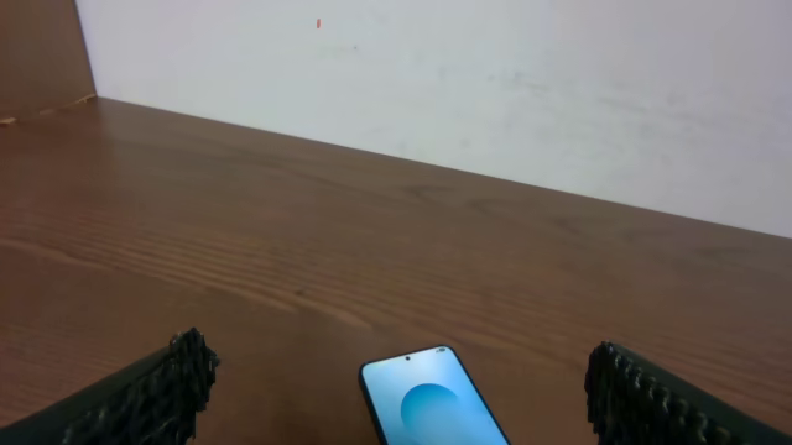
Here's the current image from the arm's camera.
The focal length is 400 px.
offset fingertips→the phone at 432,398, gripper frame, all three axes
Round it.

Travel 1 inch to the right, 6 inches down and 5 inches forward.

